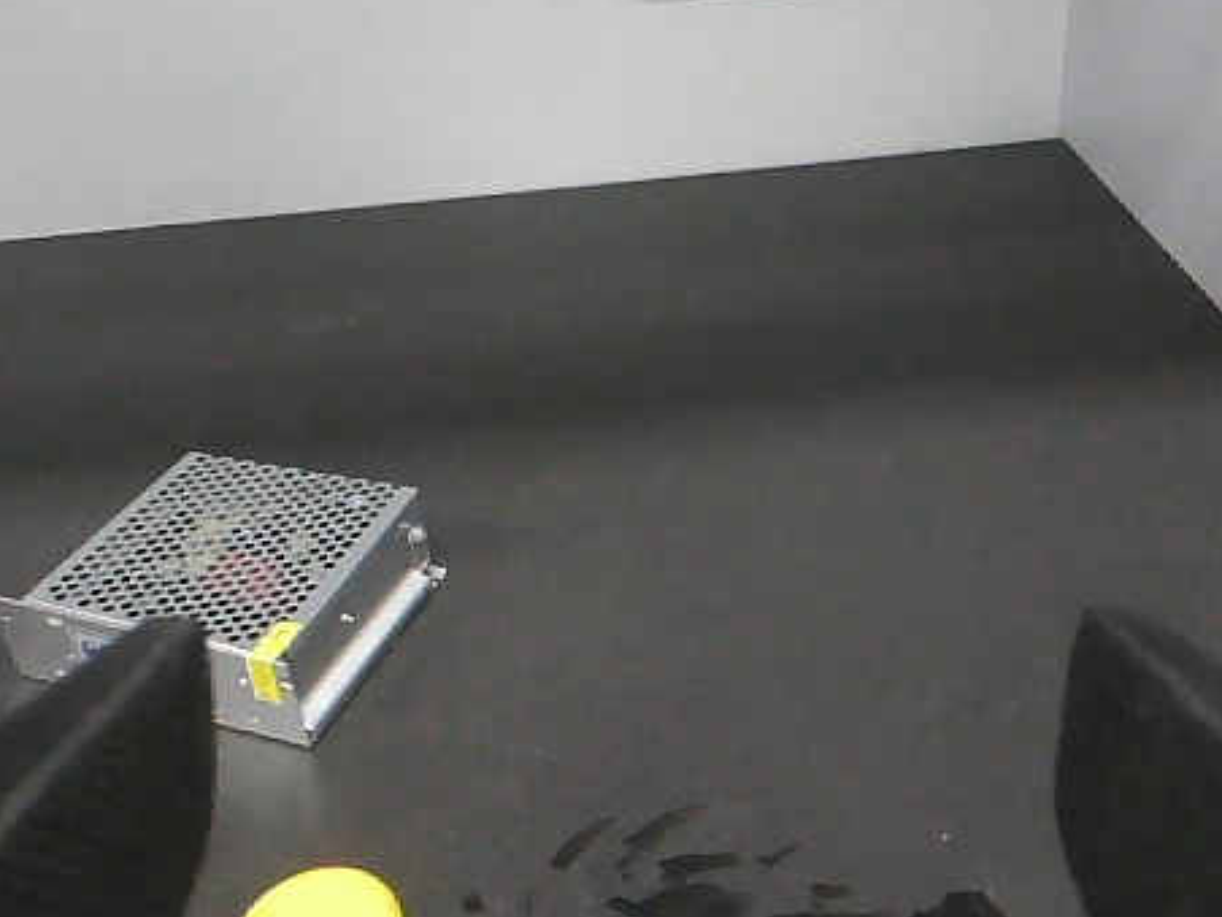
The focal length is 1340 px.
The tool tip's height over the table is 24.4 centimetres.
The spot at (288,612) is 3.5 centimetres above the table.
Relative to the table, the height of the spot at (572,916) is 0.0 centimetres.
